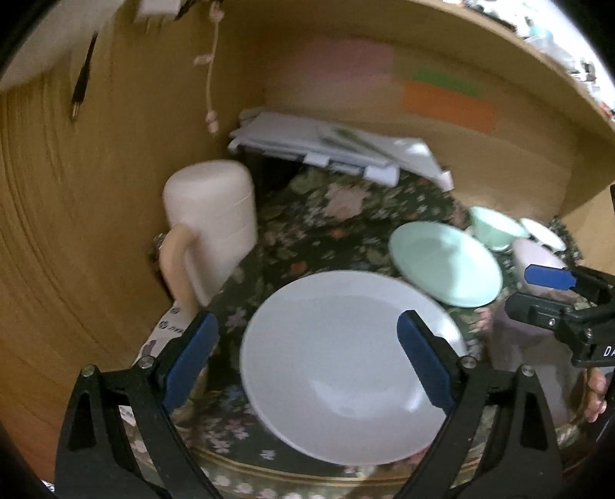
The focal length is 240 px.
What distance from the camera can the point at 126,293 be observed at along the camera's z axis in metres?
0.151

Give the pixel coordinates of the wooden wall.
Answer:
(77, 230)

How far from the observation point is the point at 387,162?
0.260 meters

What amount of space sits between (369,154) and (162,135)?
0.223m

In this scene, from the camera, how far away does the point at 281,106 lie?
0.390 meters

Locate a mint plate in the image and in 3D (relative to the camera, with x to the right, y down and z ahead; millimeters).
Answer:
(446, 263), at (208, 24, 308)

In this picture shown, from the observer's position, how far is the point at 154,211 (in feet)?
0.580

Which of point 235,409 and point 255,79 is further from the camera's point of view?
point 255,79

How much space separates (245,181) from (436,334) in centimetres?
22.8

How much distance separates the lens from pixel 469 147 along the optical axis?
1.184 ft

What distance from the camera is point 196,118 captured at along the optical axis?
0.200 metres

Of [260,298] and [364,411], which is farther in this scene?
[260,298]

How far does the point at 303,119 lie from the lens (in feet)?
1.070

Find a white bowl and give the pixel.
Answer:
(542,232)

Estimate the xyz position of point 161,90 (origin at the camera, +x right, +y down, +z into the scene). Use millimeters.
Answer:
(-125, -135, 139)

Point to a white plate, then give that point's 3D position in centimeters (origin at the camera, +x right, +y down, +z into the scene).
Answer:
(346,368), at (3.4, 10.5, 18.2)

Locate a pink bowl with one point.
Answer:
(538, 257)

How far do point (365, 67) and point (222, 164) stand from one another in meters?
0.329

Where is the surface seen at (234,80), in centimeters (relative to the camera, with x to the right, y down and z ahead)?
(-10.0, -22.9, 25.3)

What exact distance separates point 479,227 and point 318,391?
39.4 centimetres

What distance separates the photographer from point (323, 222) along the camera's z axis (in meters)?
0.333

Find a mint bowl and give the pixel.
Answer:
[496, 226]

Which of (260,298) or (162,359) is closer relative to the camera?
(162,359)
